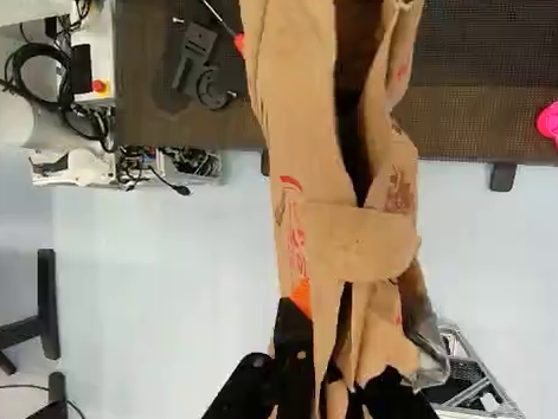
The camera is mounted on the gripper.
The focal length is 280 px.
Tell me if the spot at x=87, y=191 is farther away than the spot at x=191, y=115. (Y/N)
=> Y
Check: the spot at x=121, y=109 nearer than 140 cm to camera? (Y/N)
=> Y
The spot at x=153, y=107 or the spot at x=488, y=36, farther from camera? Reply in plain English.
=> The spot at x=153, y=107, I'd say.
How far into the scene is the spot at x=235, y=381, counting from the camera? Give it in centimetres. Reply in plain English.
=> 11.1 cm.
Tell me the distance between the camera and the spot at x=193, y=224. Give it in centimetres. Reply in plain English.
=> 136.0 cm from the camera.
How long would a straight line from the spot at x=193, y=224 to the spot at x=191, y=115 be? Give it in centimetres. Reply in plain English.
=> Roughly 83.0 cm.
